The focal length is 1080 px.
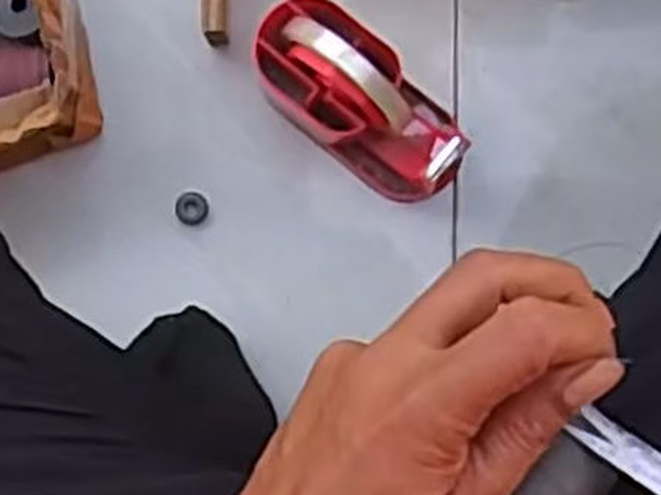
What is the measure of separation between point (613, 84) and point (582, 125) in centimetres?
3.4

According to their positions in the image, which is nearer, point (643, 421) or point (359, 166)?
point (643, 421)

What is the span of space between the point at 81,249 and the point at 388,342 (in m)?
0.39

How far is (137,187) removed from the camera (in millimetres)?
724

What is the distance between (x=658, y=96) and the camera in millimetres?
750

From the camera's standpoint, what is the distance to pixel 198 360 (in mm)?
702

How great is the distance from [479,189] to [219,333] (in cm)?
20.0

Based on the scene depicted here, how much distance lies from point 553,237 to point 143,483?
39.0 centimetres

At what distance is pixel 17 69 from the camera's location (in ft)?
2.27

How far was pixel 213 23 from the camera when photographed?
693 millimetres

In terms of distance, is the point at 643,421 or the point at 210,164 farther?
the point at 210,164

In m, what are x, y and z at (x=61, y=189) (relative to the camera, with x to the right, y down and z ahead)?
(-0.182, -0.040, 0.715)

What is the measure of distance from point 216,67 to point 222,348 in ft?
0.64

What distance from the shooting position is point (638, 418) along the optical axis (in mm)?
417

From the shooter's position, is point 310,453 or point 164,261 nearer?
point 310,453

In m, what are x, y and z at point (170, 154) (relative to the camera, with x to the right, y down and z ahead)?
(-0.110, -0.064, 0.732)

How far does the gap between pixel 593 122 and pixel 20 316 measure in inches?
17.22

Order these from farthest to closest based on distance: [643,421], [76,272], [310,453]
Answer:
[76,272] > [643,421] > [310,453]

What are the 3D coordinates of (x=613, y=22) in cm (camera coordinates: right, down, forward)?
(18.7, -15.1, 74.5)

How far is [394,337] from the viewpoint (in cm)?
36.5

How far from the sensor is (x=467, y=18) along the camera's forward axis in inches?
29.02

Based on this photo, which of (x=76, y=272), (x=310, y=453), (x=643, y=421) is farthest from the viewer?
(x=76, y=272)

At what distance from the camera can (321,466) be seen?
359 mm
